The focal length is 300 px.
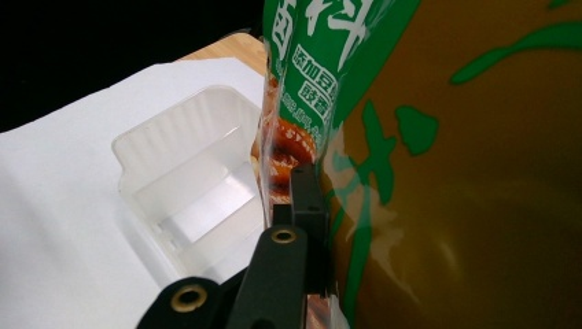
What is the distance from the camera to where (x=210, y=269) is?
0.934ft

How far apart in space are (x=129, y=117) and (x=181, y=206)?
171 millimetres

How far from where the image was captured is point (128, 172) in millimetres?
283

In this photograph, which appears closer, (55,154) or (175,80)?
(55,154)

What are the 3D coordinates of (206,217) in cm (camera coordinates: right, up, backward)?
(-8.9, -5.6, -31.9)

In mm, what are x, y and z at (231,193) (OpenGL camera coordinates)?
(-66, -32, -335)

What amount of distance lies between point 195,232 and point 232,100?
0.14 m

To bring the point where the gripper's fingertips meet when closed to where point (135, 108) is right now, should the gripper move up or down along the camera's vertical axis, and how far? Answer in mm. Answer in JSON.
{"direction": "up", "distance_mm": 87}

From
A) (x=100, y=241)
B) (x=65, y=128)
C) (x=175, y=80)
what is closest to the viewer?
(x=100, y=241)

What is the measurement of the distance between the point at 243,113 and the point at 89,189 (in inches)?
7.82

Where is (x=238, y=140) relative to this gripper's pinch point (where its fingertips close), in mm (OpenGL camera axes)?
(-64, 35, -207)

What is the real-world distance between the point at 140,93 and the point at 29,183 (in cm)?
17.5

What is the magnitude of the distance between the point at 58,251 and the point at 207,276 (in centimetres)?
15.3

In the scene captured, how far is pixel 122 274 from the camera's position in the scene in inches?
11.06

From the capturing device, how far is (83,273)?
0.28 meters

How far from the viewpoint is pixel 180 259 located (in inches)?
9.22

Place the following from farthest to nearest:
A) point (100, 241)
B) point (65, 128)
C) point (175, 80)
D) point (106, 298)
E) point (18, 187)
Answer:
point (175, 80), point (65, 128), point (18, 187), point (100, 241), point (106, 298)

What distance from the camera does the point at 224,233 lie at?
0.26 metres

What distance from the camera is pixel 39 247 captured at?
294mm

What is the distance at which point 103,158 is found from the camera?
36.0 centimetres

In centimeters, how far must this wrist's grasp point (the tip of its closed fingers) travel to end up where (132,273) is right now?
25.1

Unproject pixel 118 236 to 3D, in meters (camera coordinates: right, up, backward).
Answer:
(-0.175, -0.073, -0.303)

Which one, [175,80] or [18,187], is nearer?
[18,187]

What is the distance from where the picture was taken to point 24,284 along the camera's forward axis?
0.899 ft

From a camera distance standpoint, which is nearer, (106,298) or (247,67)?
(106,298)

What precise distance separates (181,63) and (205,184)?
0.823ft
